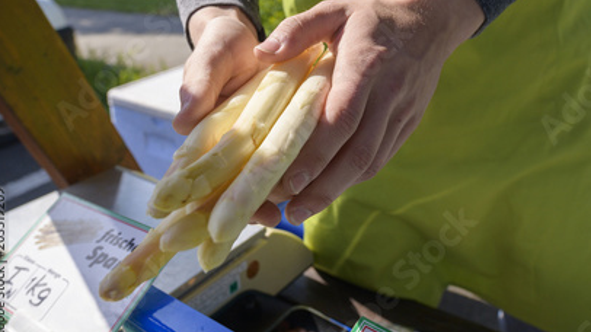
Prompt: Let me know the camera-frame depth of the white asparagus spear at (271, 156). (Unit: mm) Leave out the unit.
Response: 385

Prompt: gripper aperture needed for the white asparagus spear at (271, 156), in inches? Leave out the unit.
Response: 0.8

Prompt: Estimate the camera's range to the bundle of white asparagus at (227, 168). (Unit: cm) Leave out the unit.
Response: 39.3

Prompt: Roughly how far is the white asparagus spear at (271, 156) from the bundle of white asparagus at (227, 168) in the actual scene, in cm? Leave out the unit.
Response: 3.0

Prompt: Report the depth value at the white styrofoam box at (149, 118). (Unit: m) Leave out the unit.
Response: 0.997

